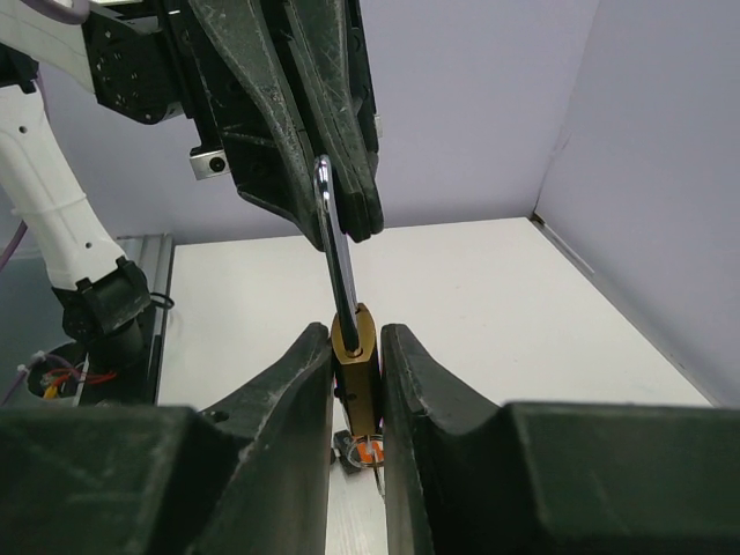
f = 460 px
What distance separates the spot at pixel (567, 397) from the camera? The spot at pixel (567, 397) sits about 589 mm away.
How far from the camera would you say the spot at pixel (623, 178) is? Somewhere near 745 mm.
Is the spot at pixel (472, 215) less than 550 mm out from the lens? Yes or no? No
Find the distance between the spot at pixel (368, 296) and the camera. About 723 mm from the camera.
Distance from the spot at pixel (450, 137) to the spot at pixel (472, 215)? Close to 194 mm.
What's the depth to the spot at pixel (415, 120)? Around 798 mm.
